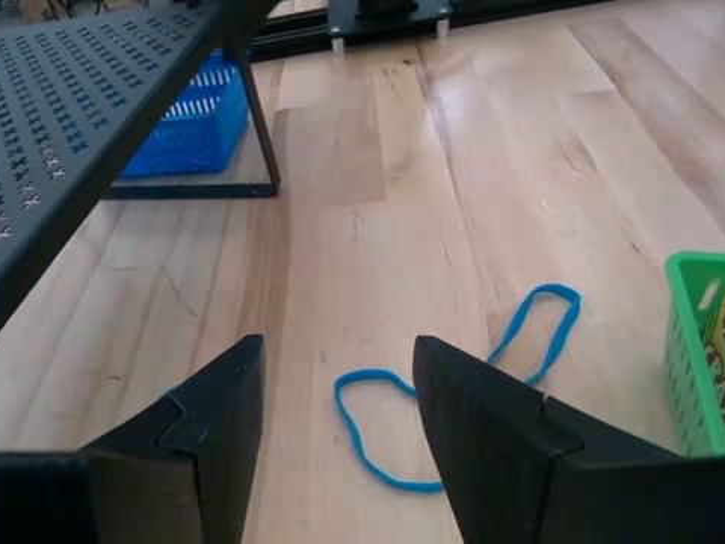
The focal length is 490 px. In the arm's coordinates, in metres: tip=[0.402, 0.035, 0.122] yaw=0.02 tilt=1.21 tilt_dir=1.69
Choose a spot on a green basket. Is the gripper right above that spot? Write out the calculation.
Green basket: pixel (703, 272)
Going straight down, the gripper lands: below the image
Gap right in the image ≈ 0.134 m
Gap up in the image ≈ 0.073 m
Image right, in the arm's axes = (cos(yaw), sin(yaw)) = (cos(0.02), sin(0.02)) = (1.000, 0.020)
Image up, in the arm's axes = (-sin(yaw), cos(yaw)) = (-0.020, 1.000)
Move = gap right × image right + gap up × image up = 0.134 × (1.000, 0.020) + 0.073 × (-0.020, 1.000) = (0.133, 0.076) m
New position = tip + move = (0.402, 0.035) + (0.133, 0.076) = (0.535, 0.111) m
Distance to move = √(0.133² + 0.076²) = 0.153 m
Lined up (within 0.02 m)? 0.153 ≥ 0.02, so no
